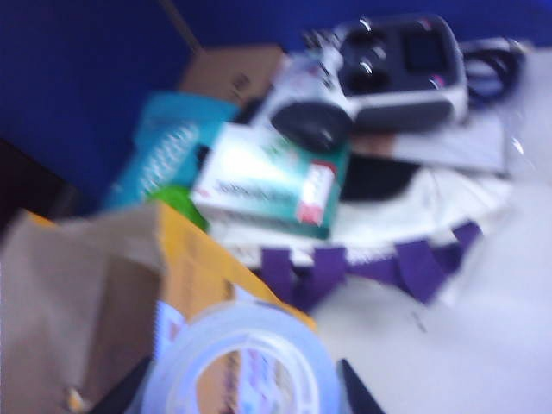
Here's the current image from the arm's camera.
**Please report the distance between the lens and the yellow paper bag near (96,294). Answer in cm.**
26.0 cm

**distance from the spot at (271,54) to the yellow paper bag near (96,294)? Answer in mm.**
475 mm

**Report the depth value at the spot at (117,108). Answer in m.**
0.570 m

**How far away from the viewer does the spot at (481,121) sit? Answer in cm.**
43.4 cm

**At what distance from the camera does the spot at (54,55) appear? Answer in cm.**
47.9 cm

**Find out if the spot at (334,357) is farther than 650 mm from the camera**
No

